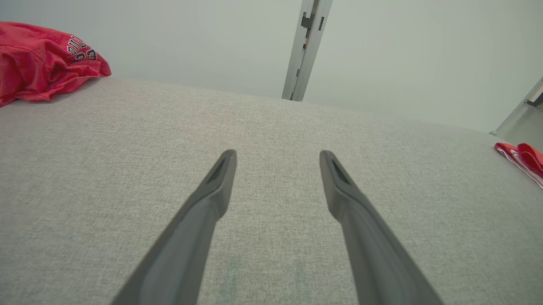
Question: the camera and pixel (x=93, y=150) less than 87mm apart? (Y/N)
Answer: N.

Question: How long would a straight line from pixel (x=383, y=51) to pixel (x=282, y=68) be in mm? Roughly is fine.
Answer: 327mm.

Question: What distance is pixel (x=474, y=289) from the camera at in mm? Roughly is fine.
Answer: 165mm.

Question: How far do you reckon pixel (x=456, y=104) is from pixel (x=47, y=58) in mm? Roughly is fine.
Answer: 1176mm.

Question: Does pixel (x=47, y=58) appear deeper in the image than pixel (x=282, y=68)? (Y/N)
Answer: N.

Question: Of the two, pixel (x=456, y=104) and pixel (x=383, y=51), which one is farther back?
Answer: Pixel (x=456, y=104).

